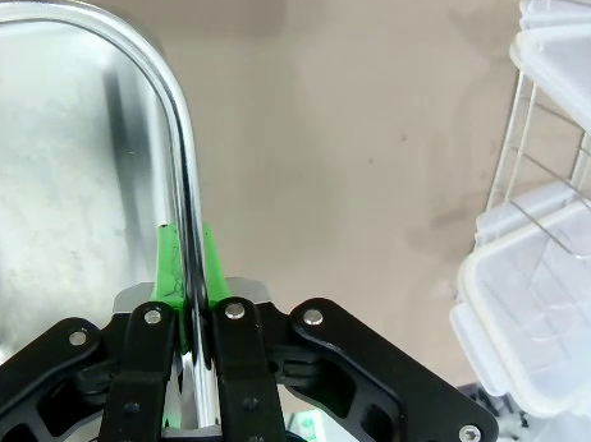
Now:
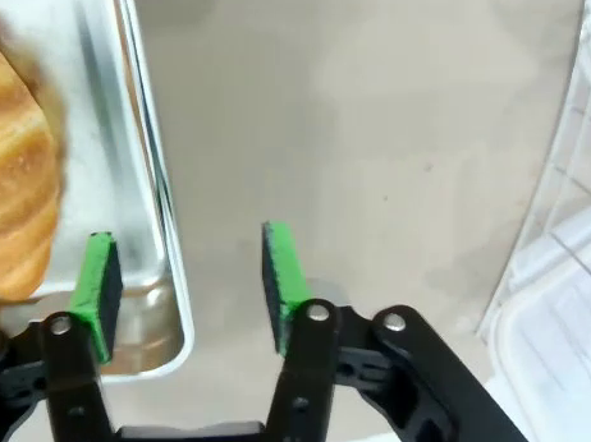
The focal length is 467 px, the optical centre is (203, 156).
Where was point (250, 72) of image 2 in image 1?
[270, 59]
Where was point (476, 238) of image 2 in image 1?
[448, 203]
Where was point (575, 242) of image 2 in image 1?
[535, 210]
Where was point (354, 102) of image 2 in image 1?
[345, 84]
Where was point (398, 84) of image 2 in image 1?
[377, 72]
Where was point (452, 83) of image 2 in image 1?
[418, 73]
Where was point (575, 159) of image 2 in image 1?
[530, 141]
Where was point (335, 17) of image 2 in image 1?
[331, 22]
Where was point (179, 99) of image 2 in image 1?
[221, 76]
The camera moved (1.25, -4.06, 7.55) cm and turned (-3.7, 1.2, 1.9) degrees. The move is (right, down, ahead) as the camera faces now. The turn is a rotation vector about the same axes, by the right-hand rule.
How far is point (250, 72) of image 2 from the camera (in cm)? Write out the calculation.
In image 1: (270, 59)
Lens distortion: small
Without the rotation = (270, 59) rotated by (3.7, -1.2, -1.9) degrees = (257, 25)
Disparity in y = 25 − 72 = -47 px
Pixels from centre = 25 − 156 = -131 px
Depth = (focal length × move down − pixels from centre × move ahead) / disparity = (467 × (-4.06) − (-131) × 7.55) / (-47) = (-1896.02 − (-989.05)) / (-47) = -906.97 / (-47) = 19.3 cm
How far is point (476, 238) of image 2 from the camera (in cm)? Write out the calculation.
In image 1: (448, 203)
Lens distortion: too large to triangulate
Depth ≈ 24.6 cm
